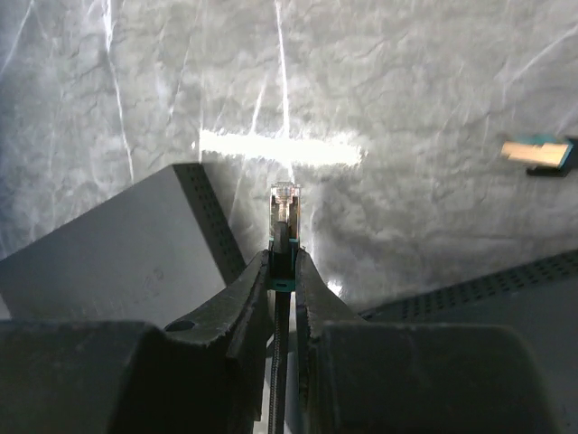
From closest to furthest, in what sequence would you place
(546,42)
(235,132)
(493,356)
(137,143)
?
(493,356)
(546,42)
(235,132)
(137,143)

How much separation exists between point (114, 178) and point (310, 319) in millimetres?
178

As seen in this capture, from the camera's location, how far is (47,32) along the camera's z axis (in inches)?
8.11

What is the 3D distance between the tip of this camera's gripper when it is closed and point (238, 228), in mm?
48

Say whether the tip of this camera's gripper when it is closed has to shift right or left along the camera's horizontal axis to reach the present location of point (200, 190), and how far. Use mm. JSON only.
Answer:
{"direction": "left", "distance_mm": 42}

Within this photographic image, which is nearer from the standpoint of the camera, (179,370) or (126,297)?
(179,370)

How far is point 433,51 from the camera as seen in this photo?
0.145 m

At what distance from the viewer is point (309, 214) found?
0.574 feet

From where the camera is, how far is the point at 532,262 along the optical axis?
14.6 centimetres

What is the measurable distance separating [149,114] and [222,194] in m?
0.061

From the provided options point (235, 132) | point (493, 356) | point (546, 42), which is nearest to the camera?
point (493, 356)

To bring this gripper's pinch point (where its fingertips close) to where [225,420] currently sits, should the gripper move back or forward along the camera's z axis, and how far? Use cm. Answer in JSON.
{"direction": "back", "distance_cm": 8.1}

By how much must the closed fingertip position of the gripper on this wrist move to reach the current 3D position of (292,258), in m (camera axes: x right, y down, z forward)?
(0.004, -0.002, -0.009)

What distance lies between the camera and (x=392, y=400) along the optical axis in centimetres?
2.9

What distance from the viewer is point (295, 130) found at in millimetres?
169

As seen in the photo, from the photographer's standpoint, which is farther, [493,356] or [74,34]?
[74,34]

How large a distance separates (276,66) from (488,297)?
135 mm

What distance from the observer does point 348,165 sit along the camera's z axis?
0.165 metres

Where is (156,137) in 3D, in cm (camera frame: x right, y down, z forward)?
(-7.7, -4.3, 19.5)

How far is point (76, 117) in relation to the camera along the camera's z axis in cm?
21.0

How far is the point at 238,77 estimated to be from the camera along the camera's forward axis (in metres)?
0.174

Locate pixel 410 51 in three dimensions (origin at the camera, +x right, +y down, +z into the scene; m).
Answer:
(0.048, -0.068, 0.148)

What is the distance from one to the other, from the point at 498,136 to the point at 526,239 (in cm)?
4.4

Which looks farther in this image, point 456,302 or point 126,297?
point 126,297

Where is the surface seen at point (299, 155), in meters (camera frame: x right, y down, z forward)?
(0.002, -0.028, 0.171)

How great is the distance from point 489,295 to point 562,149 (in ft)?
0.205

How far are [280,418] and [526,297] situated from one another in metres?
0.109
